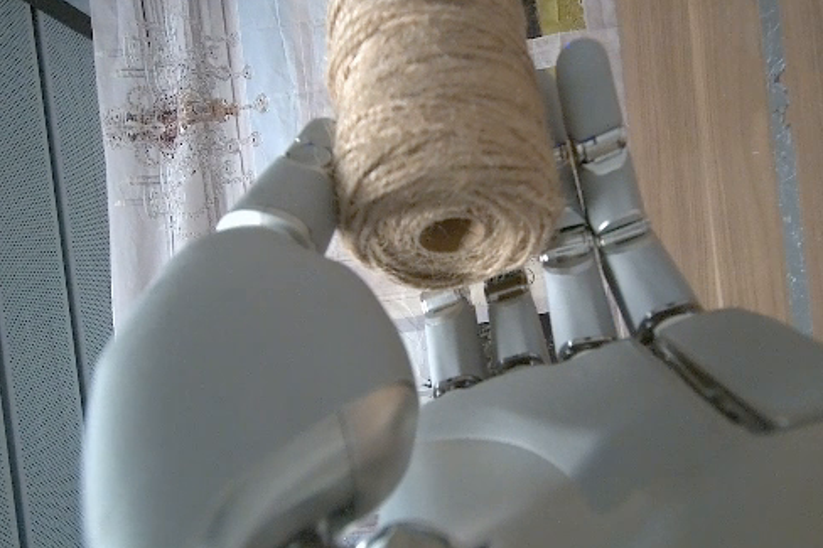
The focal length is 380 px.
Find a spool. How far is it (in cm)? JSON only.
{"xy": [441, 125], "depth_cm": 8.2}
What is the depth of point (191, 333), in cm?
4.8
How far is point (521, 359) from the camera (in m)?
0.123
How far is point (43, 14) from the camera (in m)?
1.166
